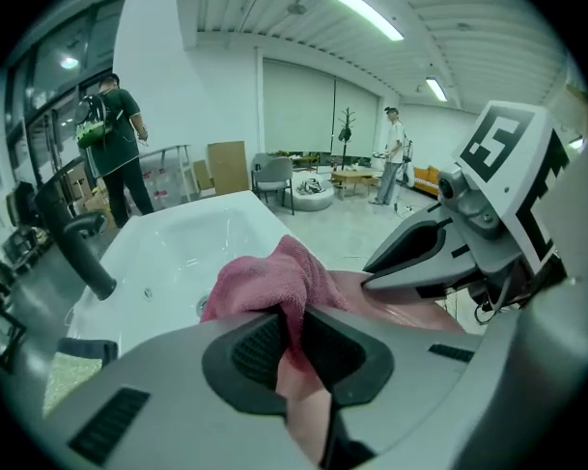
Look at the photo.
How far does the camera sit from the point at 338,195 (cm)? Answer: ~285.0 cm
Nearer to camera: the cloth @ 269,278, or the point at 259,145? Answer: The cloth @ 269,278
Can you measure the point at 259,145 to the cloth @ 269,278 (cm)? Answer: ~288.7 cm
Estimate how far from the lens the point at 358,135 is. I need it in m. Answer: ~3.556 m
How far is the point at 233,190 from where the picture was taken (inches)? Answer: ~97.4 in
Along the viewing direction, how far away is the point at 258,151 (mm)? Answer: ~2428 mm
